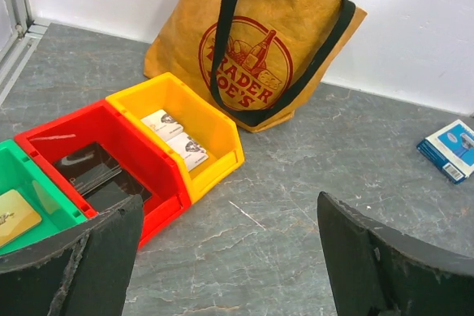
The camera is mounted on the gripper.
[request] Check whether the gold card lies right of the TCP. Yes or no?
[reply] no
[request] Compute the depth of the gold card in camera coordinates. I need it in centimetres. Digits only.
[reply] 35.9
